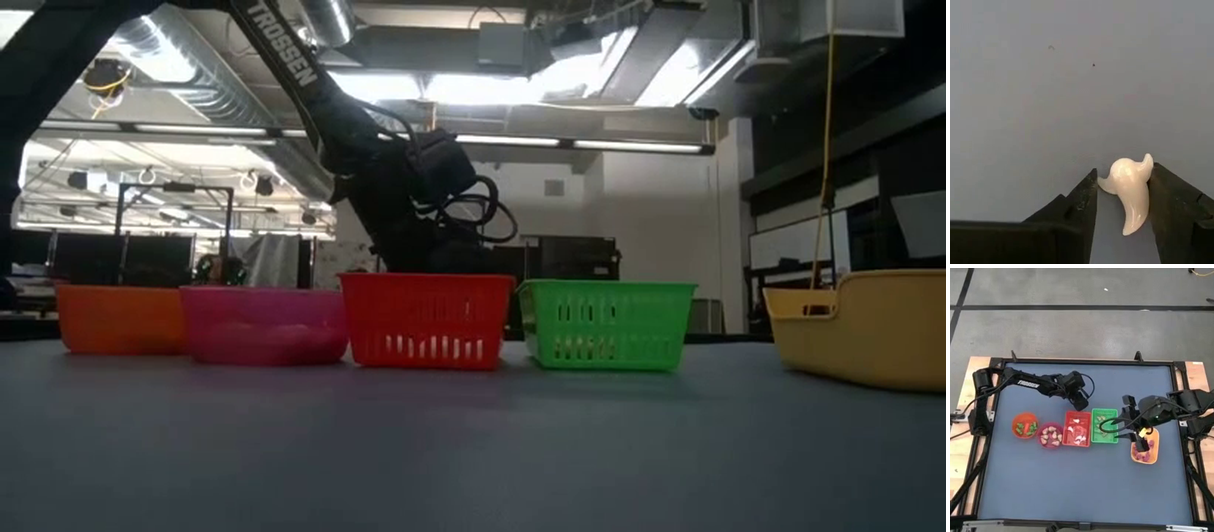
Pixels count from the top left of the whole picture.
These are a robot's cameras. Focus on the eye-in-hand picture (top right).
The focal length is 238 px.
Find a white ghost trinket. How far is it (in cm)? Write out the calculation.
Position in the image: (1127, 188)
Opposite edges: (1119, 158), (1147, 216)
Size in the image = √((1147 - 1119)² + (216 - 158)²) = 64 px
Real size ≈ 2.5 cm
Distance = focal length × real size / size in the image = 238 × 2.5 / 64 = 9.3 cm
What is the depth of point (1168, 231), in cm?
7.2
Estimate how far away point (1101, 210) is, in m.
0.096
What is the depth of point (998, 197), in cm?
10.2
